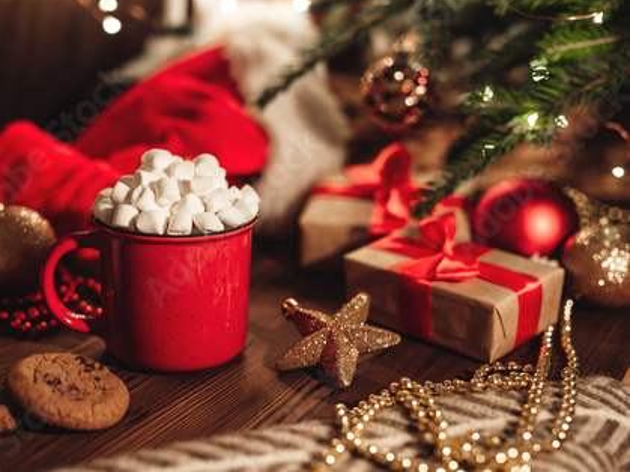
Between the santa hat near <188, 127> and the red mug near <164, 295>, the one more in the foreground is the red mug.
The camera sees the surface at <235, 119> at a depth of seventy centimetres.
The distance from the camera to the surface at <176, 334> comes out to fifty centimetres.
